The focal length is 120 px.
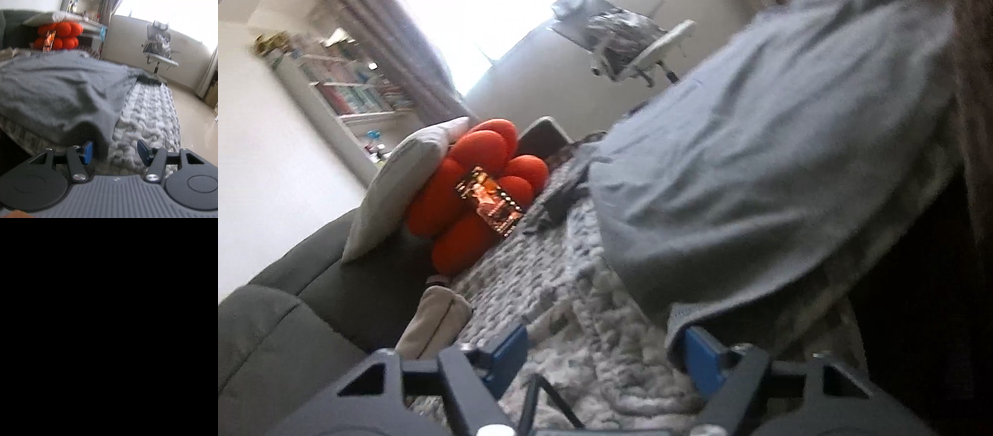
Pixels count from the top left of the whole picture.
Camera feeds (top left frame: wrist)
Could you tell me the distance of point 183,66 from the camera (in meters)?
2.12

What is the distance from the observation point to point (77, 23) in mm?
885

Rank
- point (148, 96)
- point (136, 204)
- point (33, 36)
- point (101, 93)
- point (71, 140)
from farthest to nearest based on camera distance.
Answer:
point (33, 36) → point (148, 96) → point (101, 93) → point (71, 140) → point (136, 204)

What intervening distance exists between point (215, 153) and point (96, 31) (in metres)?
2.35

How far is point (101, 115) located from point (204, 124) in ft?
5.19

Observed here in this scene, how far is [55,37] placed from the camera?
0.76 metres

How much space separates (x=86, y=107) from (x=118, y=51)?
8.150 ft

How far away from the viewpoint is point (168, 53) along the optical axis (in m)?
1.66

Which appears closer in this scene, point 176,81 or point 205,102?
point 205,102

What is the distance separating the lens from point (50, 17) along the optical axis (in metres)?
0.63

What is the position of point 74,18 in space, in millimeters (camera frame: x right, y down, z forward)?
(-303, -762, 820)

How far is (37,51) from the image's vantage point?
732 millimetres

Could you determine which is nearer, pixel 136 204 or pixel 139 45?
pixel 136 204

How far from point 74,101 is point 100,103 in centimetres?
5.5

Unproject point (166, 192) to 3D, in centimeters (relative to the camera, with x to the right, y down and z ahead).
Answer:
(2.5, 3.7, 4.2)

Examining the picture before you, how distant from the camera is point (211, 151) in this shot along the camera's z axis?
2.611ft

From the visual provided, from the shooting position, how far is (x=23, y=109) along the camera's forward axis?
0.670ft
